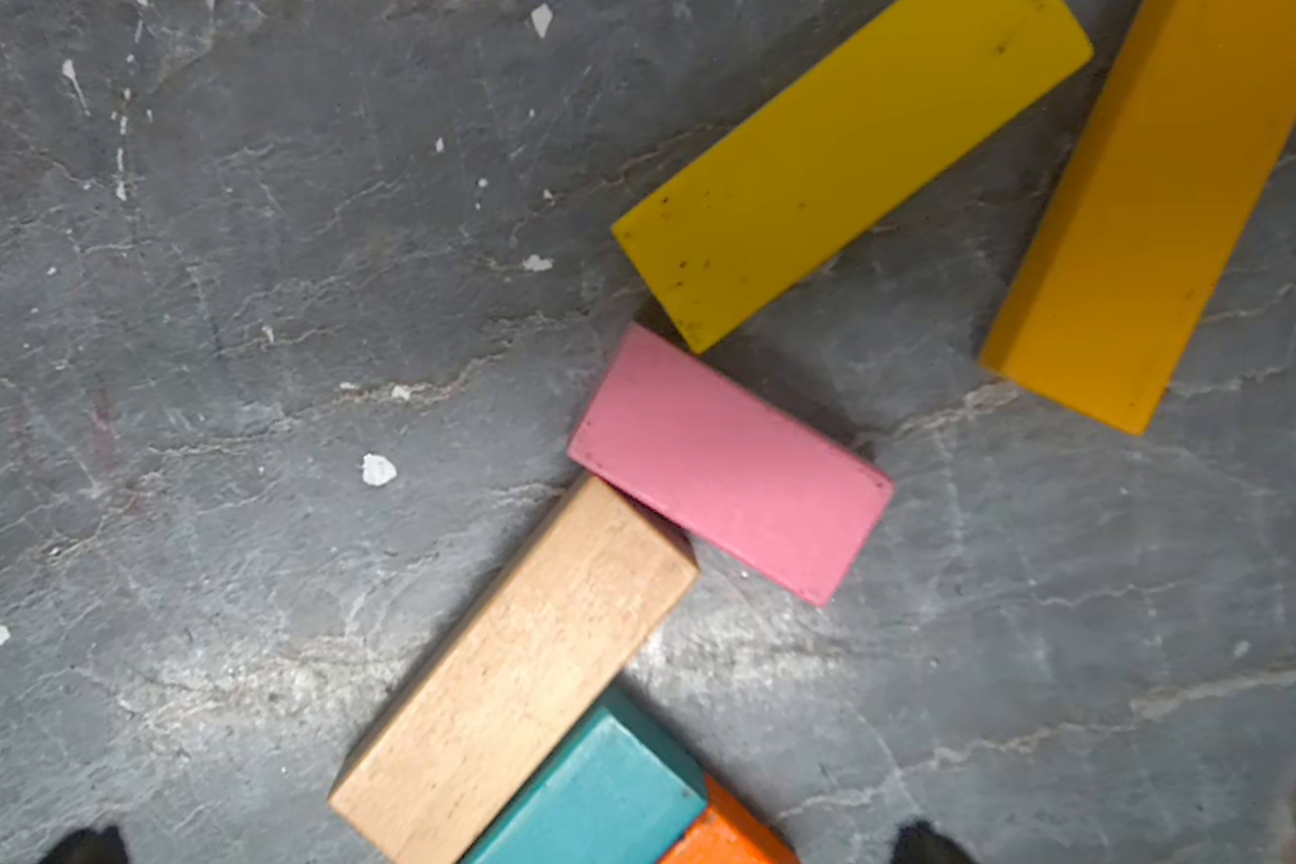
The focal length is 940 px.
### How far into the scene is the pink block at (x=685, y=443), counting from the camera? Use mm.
It's about 191 mm away.

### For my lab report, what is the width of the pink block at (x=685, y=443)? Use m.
Around 0.029 m, I'd say.

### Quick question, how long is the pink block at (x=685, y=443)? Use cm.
It's about 6.1 cm long.

